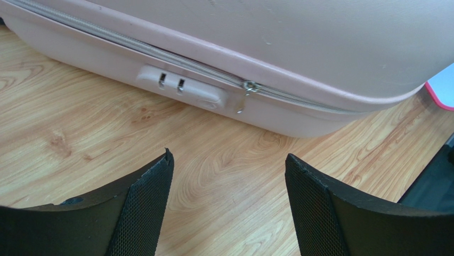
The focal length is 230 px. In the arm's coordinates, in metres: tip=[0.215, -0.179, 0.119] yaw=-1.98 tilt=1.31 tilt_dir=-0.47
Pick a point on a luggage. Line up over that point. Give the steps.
Luggage: pixel (319, 42)
Spot straight below the gripper: (207, 189)
Offset right in the picture ≈ 0.047 m
Offset up in the picture ≈ 0.064 m
Picture right, in the arm's axes = (cos(yaw), sin(yaw)) = (cos(-1.98), sin(-1.98)) = (-0.398, -0.917)
Picture up, in the arm's axes = (-sin(yaw), cos(yaw)) = (0.917, -0.398)
Move = offset right × picture right + offset up × picture up = 0.047 × (-0.398, -0.917) + 0.064 × (0.917, -0.398) = (0.040, -0.069) m
Target = tip + move = (0.215, -0.179) + (0.040, -0.069) = (0.255, -0.248) m
Distance to move = √(0.040² + (-0.069)²) = 0.080 m
Lined up before moving (within 0.02 m)? 0.080 ≥ 0.02, so no
